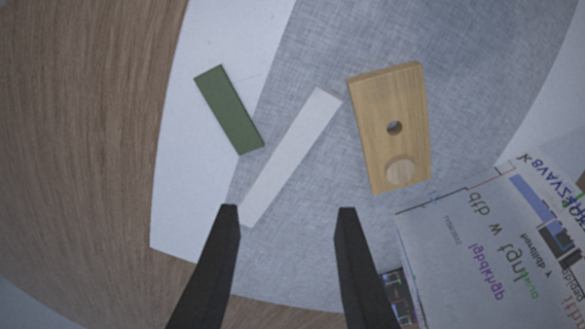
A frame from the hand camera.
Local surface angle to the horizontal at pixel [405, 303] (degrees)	49
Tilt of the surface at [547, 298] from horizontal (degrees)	90
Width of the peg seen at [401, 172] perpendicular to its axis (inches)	1.0
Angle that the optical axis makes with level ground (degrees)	55
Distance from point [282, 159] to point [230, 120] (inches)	2.0
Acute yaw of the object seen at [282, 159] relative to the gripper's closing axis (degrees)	62
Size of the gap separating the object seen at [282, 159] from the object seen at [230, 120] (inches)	0.3
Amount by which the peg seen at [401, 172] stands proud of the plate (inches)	0.3
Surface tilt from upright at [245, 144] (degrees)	90
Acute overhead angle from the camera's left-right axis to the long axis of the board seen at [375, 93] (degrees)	72
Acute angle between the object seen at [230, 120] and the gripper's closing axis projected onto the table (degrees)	65
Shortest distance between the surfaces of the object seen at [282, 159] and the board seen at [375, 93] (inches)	0.3
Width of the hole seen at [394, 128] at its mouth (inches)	0.5
